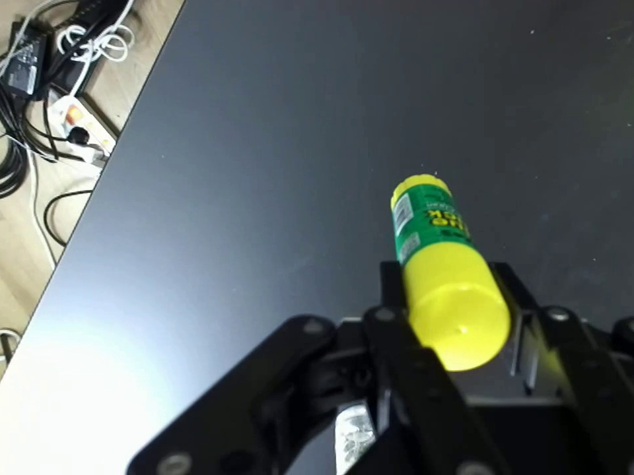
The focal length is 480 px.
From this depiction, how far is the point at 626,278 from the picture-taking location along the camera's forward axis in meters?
0.427

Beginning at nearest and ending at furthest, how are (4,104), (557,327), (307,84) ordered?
(557,327) → (307,84) → (4,104)

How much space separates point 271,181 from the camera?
14.89 inches

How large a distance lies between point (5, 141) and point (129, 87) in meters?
0.290

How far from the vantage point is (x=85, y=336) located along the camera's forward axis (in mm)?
430

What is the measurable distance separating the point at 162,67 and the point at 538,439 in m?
0.334

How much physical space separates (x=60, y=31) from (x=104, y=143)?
221mm

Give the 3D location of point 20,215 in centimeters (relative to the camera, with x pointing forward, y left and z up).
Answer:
(116.7, 66.9, 5.0)

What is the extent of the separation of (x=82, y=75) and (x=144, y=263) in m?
0.773

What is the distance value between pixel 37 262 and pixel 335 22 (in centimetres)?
112.9

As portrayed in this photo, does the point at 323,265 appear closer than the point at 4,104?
Yes

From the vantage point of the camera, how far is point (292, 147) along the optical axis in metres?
0.368

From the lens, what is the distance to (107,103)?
1.072 meters

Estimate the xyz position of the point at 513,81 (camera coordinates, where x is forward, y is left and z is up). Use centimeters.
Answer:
(35.3, -14.7, 11.7)

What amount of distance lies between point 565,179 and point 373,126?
0.553 feet

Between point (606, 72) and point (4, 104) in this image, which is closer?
point (606, 72)

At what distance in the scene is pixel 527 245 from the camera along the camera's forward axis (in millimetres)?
409

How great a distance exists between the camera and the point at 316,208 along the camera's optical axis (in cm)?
38.9

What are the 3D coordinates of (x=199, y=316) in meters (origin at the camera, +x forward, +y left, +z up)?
(0.425, 0.100, -0.068)

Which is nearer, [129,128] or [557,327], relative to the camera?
[557,327]

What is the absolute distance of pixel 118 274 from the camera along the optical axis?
0.406 m

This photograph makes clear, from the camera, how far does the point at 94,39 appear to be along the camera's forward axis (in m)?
0.983

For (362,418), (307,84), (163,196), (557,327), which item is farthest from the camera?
(362,418)
